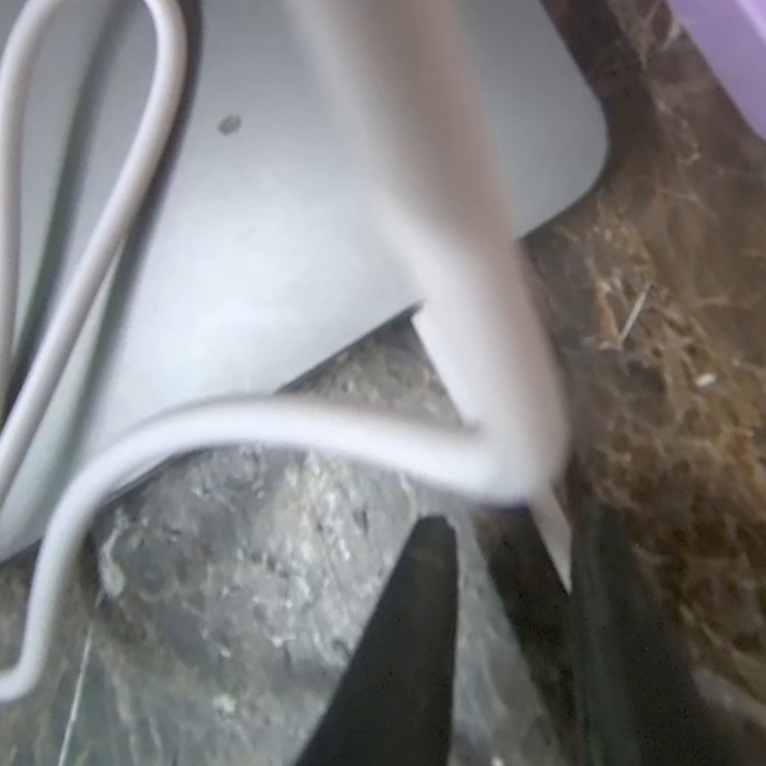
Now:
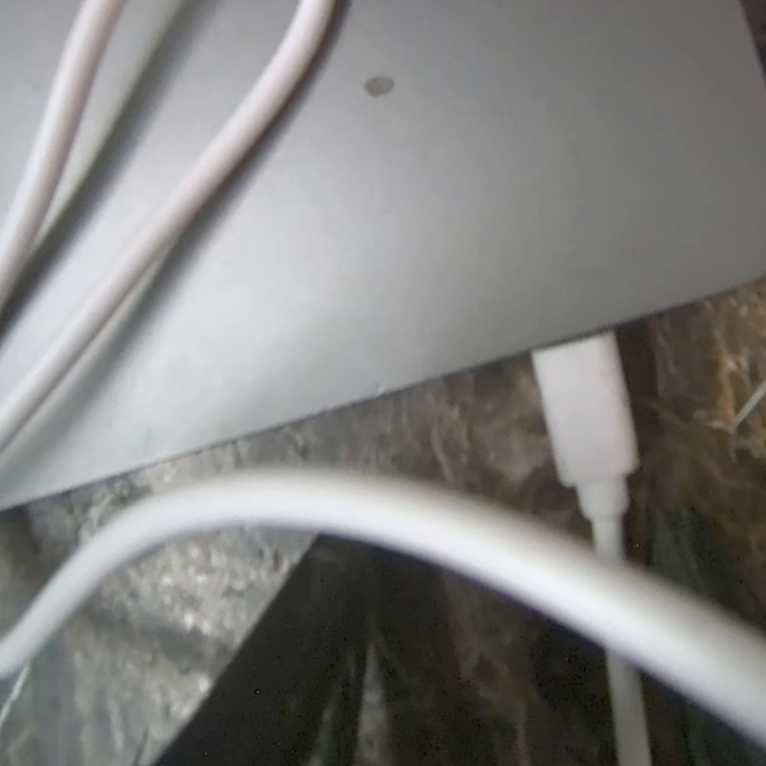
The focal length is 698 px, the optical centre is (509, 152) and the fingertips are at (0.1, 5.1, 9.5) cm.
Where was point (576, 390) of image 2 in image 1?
[454, 340]
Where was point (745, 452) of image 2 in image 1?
[636, 364]
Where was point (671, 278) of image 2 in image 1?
[503, 218]
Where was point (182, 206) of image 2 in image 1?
[95, 267]
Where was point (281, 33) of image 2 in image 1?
[146, 95]
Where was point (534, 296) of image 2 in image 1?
[393, 267]
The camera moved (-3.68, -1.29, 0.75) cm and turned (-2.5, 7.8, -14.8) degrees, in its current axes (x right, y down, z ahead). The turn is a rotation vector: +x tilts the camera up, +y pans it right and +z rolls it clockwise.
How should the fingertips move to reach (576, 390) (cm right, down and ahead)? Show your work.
Match in image 1: (454, 340)
Lens distortion: small
Without the rotation = (454, 340) rotated by (2.5, -7.8, 14.8) degrees = (315, 279)
Shift in x = 315 - 576 = -261 px
Pixels from centre = 315 - 509 = -194 px
Depth = (focal length * move right - pixels from centre * move ahead) / shift = (698 * (-3.68) - (-194) * 0.75) / (-261) = (-2568.64 - (-145.5)) / (-261) = -2423.14 / (-261) = 9.3 cm
Right of the camera ~ 0.9 cm
Down from the camera ~ 3.0 cm
From the fingertips = (right, down, depth) - fingertips = (0.9, 3.0, 9.3) - (0.1, 5.1, 9.5) = (0.8, -2.1, -0.2) cm
Would closing now pinch that exact spot? no
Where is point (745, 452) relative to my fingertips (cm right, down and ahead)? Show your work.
Match in image 1: (636, 364)
Lens distortion: small
Without the rotation = (636, 364) rotated by (2.5, -7.8, 14.8) degrees = (487, 342)
Shift in x = 487 - 745 = -258 px
Pixels from centre = 487 - 509 = -22 px
Depth = (focal length * move right - pixels from centre * move ahead) / shift = (698 * (-3.68) - (-22) * 0.75) / (-258) = (-2568.64 - (-16.5)) / (-258) = -2552.14 / (-258) = 9.9 cm
Right of the camera ~ 3.4 cm
Down from the camera ~ 4.0 cm
From the fingertips = (right, down, depth) - fingertips = (3.4, 4.0, 9.9) - (0.1, 5.1, 9.5) = (3.3, -1.1, 0.4) cm
Would closing now pinch that exact spot? maybe
